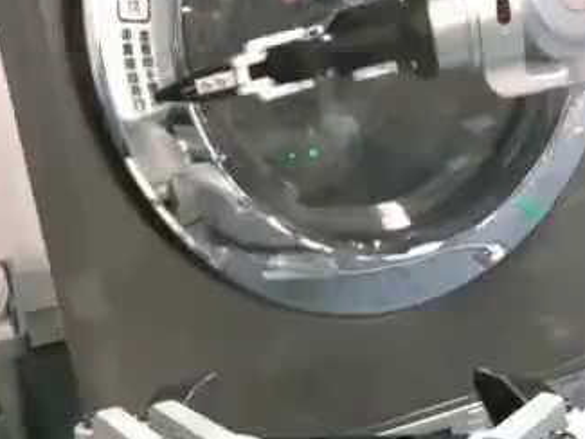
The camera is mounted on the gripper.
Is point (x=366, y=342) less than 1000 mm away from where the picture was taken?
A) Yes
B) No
A
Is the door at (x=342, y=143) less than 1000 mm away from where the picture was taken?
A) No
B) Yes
B
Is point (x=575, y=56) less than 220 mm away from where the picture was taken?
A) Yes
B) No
B
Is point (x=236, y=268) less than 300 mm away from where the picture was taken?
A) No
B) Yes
A
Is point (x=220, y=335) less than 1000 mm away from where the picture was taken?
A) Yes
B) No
A
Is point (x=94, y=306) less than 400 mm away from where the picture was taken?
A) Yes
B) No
B
